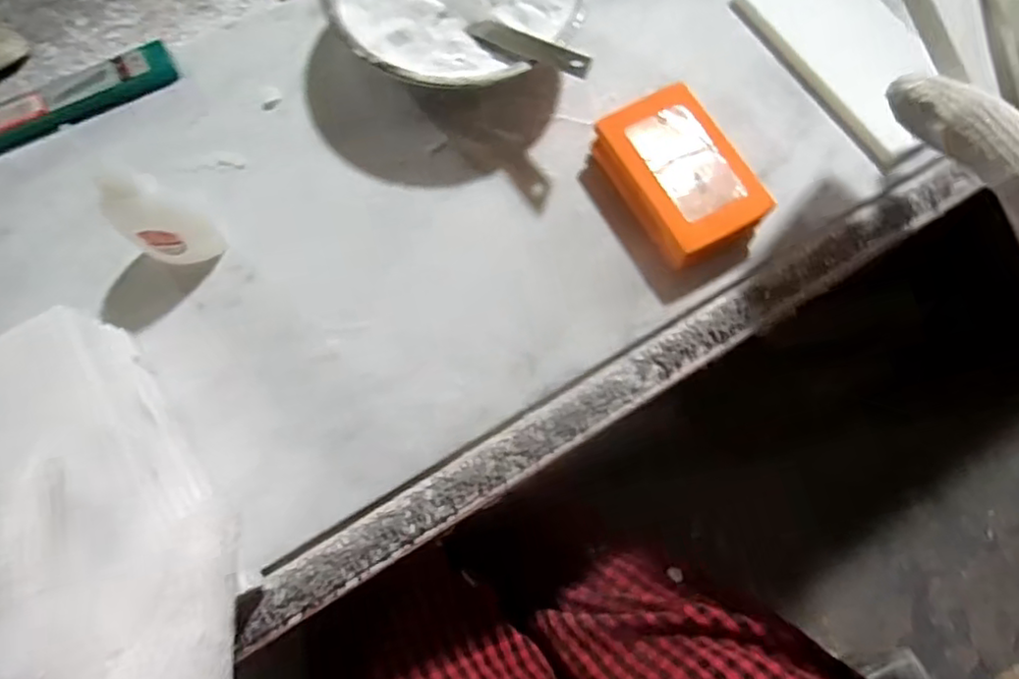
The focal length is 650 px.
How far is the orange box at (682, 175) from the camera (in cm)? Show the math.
Endpoints: (631, 102), (730, 242)
Real size ≈ 9.5 cm
Apparent size = √((730 − 631)² + (242 − 102)²) = 171 px
Depth = focal length × real size ÷ apparent size = 650 × 9.5 ÷ 171 = 36.1 cm
